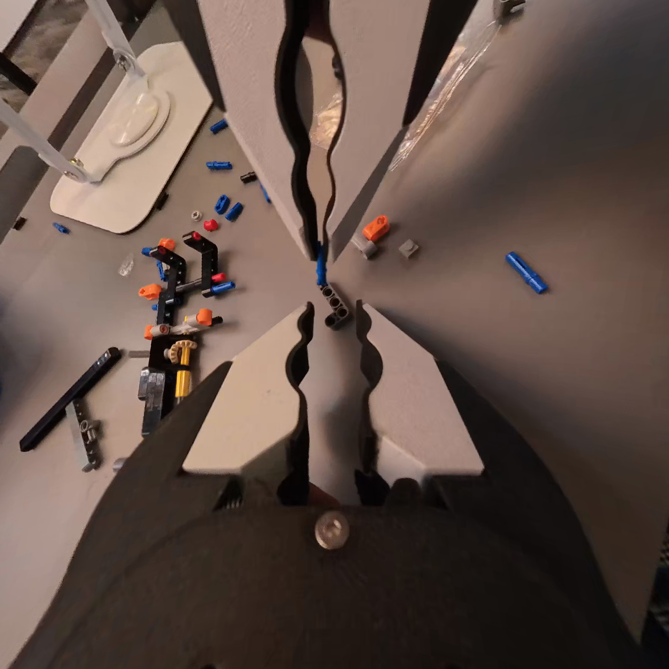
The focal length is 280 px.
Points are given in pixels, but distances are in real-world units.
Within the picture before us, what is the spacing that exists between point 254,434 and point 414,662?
0.049 m

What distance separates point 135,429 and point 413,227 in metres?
0.221

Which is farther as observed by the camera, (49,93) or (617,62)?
(49,93)

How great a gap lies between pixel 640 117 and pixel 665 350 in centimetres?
11.9

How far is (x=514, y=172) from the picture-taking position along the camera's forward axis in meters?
0.154

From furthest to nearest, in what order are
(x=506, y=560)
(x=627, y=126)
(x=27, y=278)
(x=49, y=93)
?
(x=49, y=93)
(x=27, y=278)
(x=627, y=126)
(x=506, y=560)

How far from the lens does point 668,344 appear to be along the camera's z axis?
113 millimetres

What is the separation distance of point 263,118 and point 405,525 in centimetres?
11.9

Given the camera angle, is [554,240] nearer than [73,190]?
Yes

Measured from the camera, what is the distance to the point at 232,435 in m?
0.070

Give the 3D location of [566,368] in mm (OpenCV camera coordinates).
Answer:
(101, 15, 122)

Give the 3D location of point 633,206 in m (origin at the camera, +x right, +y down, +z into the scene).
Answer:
(0.139, -0.060, 0.131)

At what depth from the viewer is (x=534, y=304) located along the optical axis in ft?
0.436

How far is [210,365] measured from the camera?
0.601 ft

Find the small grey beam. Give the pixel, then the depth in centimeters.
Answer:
(336, 305), 16.4 centimeters

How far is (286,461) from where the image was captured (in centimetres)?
7.1

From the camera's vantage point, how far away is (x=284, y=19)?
0.246 feet

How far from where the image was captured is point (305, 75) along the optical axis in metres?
0.112
